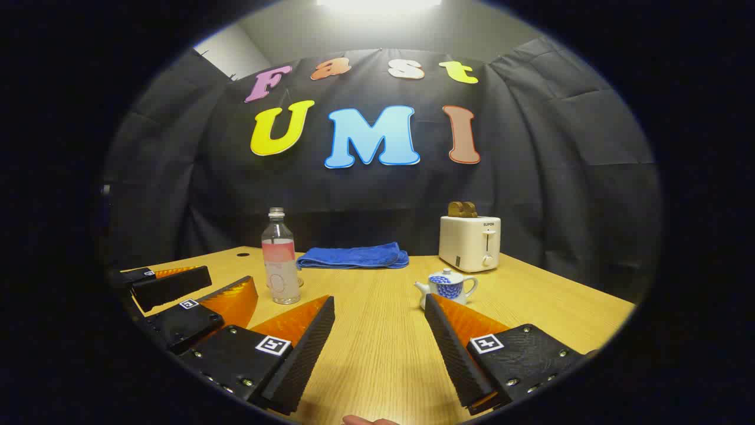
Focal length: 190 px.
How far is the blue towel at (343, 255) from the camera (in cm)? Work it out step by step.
Physical span ≈ 35.1 cm
Edges: (302, 256), (408, 255)
Apparent span = √((408 − 302)² + (256 − 255)²) = 106 px
Distance from the camera = focal length × physical span / apparent span = 190 × 35.1 / 106 = 62.9 cm
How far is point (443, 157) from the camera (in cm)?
67.0
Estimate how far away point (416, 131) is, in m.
0.663
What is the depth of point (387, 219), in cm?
68.6
